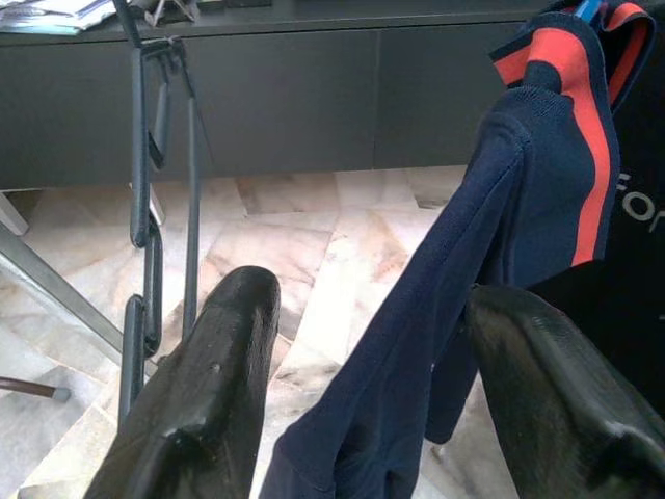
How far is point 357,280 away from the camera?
1.089 m

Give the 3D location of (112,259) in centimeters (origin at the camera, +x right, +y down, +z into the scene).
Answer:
(-61.7, 2.2, 116.8)

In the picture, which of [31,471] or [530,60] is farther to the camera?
[31,471]

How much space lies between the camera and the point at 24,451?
2.649 feet

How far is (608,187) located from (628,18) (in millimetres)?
78

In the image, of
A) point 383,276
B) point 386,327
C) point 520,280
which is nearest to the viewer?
point 386,327

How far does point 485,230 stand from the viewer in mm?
178

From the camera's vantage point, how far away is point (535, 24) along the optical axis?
0.640 ft

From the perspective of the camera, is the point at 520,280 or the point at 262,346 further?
the point at 520,280

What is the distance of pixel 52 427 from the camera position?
83.7 cm

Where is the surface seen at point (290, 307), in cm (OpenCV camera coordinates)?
(-11.2, 13.6, 103.4)

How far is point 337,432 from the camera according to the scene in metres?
0.160

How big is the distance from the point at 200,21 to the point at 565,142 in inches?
32.82

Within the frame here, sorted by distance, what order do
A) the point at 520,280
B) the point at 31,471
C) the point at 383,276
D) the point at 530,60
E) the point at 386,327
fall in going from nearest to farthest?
the point at 386,327 < the point at 530,60 < the point at 520,280 < the point at 31,471 < the point at 383,276

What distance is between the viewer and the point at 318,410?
16.0 cm

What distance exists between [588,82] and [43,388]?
1.021m

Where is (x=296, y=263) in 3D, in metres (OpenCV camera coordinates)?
(-0.107, 0.033, 1.138)

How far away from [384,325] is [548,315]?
0.086m

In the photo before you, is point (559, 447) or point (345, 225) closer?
point (559, 447)

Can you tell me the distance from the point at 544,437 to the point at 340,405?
0.323ft

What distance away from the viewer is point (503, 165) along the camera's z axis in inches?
6.77

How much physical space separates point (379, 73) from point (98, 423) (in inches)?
35.61

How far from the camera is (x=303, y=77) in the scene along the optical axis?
0.870 m
